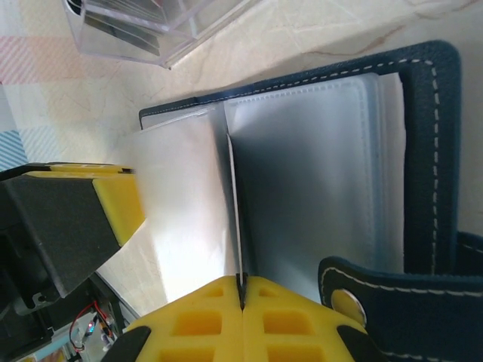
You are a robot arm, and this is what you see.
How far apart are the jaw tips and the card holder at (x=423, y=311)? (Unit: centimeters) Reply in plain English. Straight-line range from the fingertips to the card holder at (x=423, y=311): 5.1 cm.
